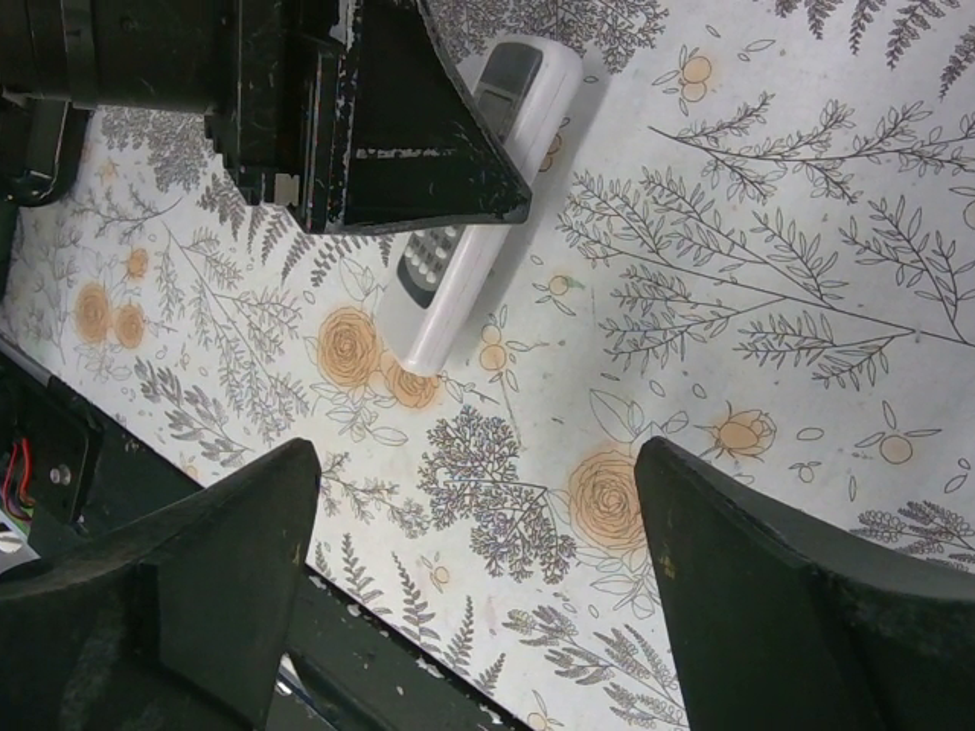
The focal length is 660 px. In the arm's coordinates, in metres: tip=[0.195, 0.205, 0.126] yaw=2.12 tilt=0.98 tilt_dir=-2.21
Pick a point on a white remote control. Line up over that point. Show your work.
White remote control: at (529, 79)
Spot straight below the gripper: (634, 419)
Error right in the image ≈ -0.025 m
Error up in the image ≈ 0.123 m
Image right, in the arm's axes = (cos(yaw), sin(yaw)) = (cos(2.12), sin(2.12)) = (-0.522, 0.853)
Image up, in the arm's axes = (-sin(yaw), cos(yaw)) = (-0.853, -0.522)
Move = error right × image right + error up × image up = -0.025 × (-0.522, 0.853) + 0.123 × (-0.853, -0.522) = (-0.092, -0.086) m
Target = tip + move = (0.195, 0.205) + (-0.092, -0.086) = (0.103, 0.119) m
Distance to move = √((-0.092)² + (-0.086)²) = 0.126 m
Lined up before the move (within 0.02 m)? 0.126 ≥ 0.02, so no
